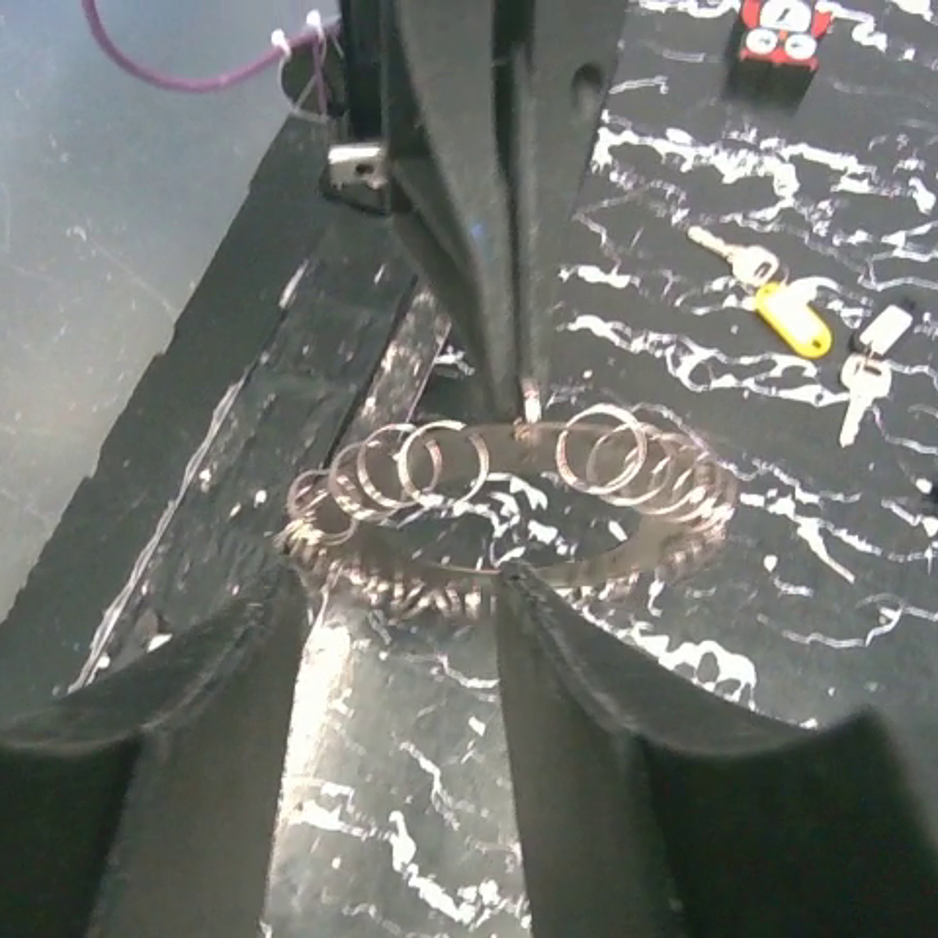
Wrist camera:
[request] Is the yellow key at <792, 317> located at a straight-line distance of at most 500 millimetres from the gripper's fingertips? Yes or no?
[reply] yes
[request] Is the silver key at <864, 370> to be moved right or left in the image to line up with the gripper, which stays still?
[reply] left
